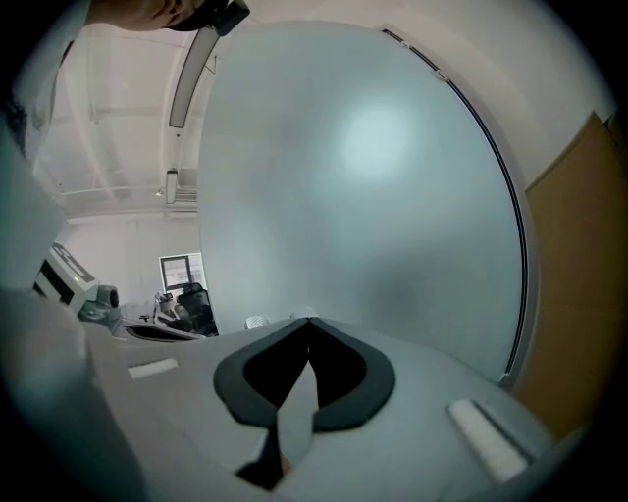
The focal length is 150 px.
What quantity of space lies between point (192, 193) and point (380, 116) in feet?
12.858

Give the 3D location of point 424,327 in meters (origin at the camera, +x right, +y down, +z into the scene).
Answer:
(0.453, 0.332, 0.480)

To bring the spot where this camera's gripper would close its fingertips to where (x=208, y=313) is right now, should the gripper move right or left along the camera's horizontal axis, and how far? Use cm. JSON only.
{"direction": "left", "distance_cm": 146.4}

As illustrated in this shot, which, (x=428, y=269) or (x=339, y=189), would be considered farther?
(x=339, y=189)

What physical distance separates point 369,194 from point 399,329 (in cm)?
61.0

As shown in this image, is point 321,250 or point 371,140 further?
point 321,250

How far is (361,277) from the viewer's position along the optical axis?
654 millimetres

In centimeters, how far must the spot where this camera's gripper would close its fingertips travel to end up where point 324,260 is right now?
66.6

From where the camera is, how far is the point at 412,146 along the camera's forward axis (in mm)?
451

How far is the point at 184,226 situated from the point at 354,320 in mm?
4155

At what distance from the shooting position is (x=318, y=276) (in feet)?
2.609

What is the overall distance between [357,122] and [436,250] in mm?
673

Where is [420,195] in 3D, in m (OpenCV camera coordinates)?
(0.397, -0.192, 0.467)

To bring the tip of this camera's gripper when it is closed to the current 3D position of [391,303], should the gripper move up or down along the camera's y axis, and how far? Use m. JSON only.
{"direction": "down", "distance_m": 0.189}

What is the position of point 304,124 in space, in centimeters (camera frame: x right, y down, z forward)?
(-5.7, -76.6, 76.5)

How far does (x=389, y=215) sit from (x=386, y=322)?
0.471 metres

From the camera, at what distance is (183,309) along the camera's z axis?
1518 mm

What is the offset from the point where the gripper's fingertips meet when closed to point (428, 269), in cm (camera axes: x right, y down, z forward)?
(43.4, 2.9, 36.4)

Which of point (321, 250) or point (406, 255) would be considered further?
point (321, 250)

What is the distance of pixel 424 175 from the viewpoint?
0.445 meters

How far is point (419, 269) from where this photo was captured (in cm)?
49.2

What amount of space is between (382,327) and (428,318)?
21.3 cm

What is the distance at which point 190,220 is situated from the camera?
3052 millimetres

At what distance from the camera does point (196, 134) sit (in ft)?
5.911

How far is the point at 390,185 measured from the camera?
53.7 cm
